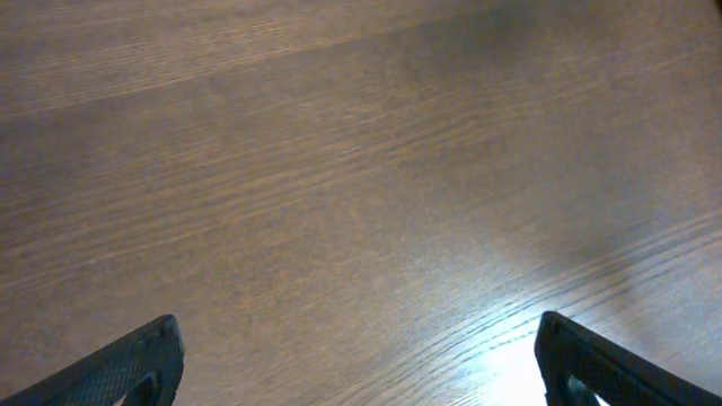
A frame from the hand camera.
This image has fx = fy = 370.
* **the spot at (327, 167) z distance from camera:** 0.270 meters
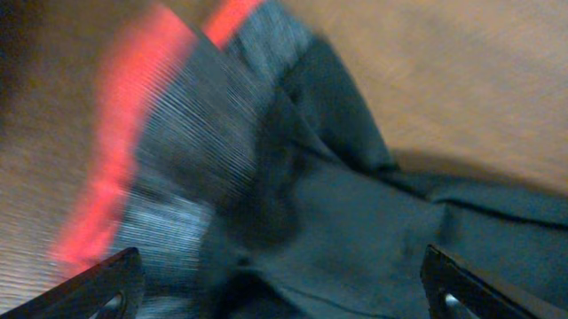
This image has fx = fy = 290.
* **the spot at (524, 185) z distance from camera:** 0.227 meters
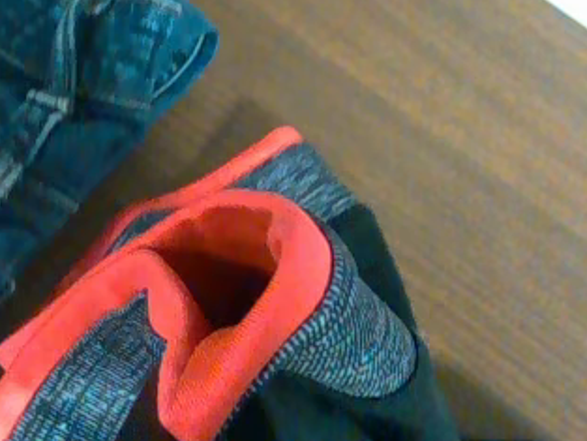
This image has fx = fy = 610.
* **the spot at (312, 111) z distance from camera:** 0.303 meters
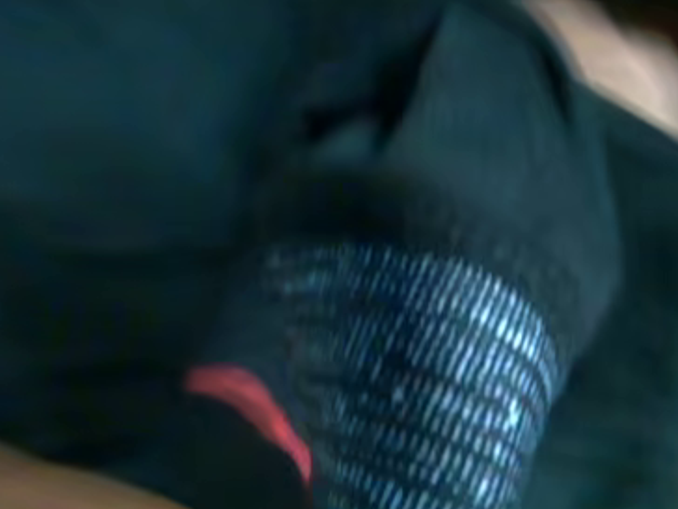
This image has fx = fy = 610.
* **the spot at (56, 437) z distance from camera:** 0.269 meters
